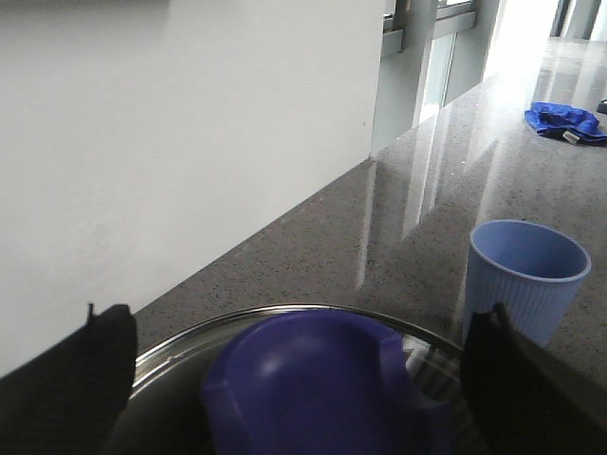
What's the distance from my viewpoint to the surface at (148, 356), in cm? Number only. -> 20.0
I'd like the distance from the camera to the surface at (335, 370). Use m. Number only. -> 0.119
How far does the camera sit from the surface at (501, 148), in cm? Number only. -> 83.2
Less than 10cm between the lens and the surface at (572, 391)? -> Yes.
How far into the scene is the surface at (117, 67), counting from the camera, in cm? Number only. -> 33.0
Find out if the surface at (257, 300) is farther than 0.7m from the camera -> No.
